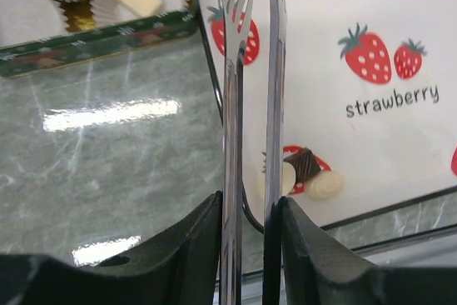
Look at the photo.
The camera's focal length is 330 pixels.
### The strawberry tray at (409, 73) stays where it is. Does the chocolate at (304, 162) need to be moved left or right to reach it?
right

### If you start at the chocolate at (304, 162) and move toward the strawberry tray at (409, 73) in the picture, do you go down or up?
up

